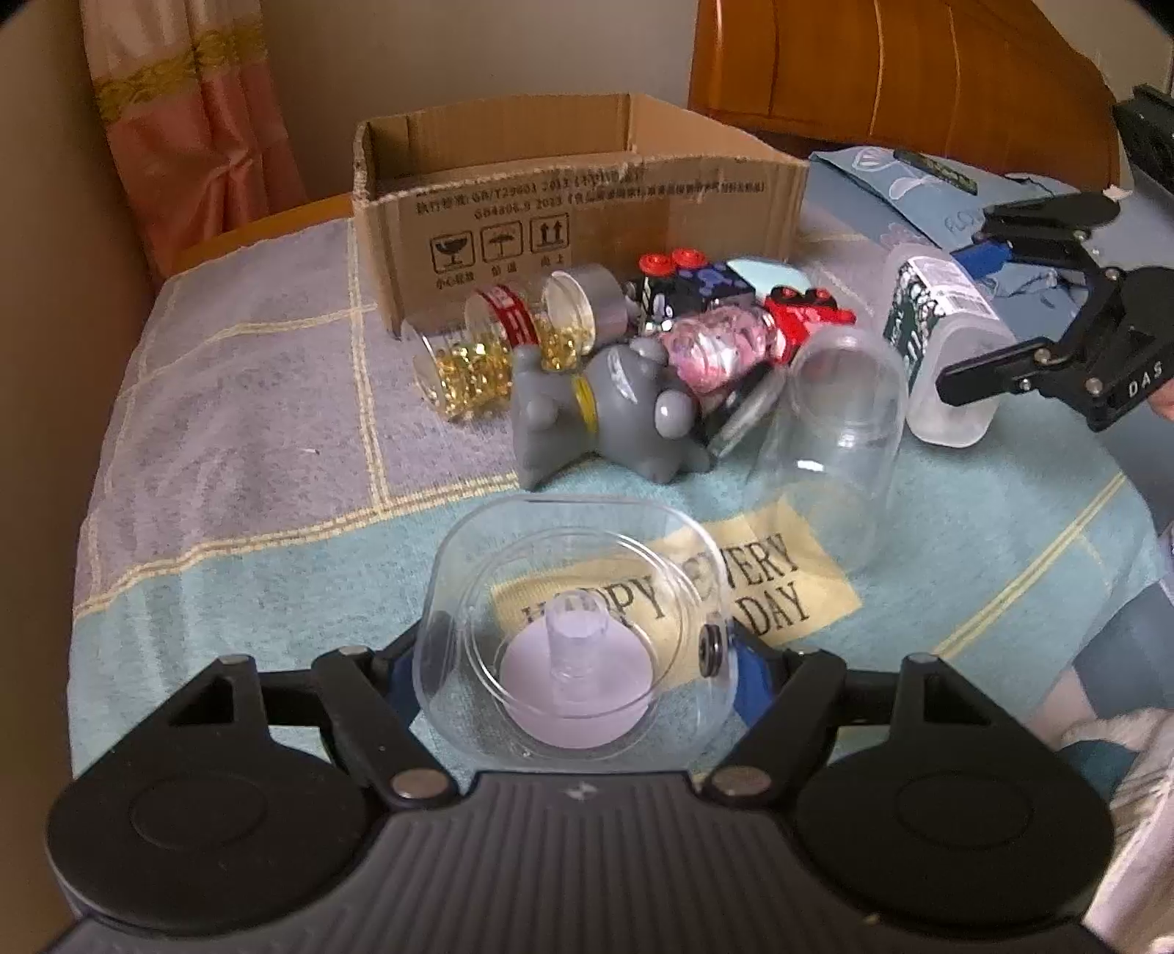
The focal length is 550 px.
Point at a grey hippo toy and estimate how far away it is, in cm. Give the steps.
Position in the image: (629, 409)
Endpoints: (511, 420), (696, 407)
Span in the image = sqrt((696 - 511)^2 + (420 - 407)^2) = 185 px
Real span: about 6.3 cm
Depth = focal length * real span / span in the image = 550 * 6.3 / 185 = 18.7 cm
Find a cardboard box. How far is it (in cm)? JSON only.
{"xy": [467, 197], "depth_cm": 21.3}
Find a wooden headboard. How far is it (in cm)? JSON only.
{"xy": [947, 104], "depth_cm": 73.6}
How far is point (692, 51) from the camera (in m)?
0.770
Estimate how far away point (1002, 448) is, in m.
0.226
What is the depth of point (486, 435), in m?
0.220
